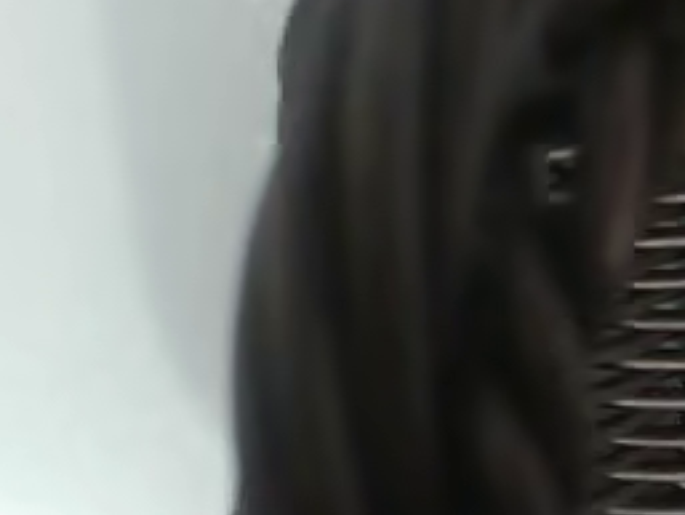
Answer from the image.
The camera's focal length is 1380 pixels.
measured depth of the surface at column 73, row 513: 19.0 centimeters.
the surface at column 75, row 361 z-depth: 18.4 centimeters.
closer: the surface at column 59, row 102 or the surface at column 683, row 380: The surface at column 59, row 102.
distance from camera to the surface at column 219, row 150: 18.1 centimeters.
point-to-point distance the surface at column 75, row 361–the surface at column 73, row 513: 2.2 centimeters.
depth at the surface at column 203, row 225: 18.3 centimeters.
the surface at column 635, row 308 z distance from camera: 20.6 centimeters.
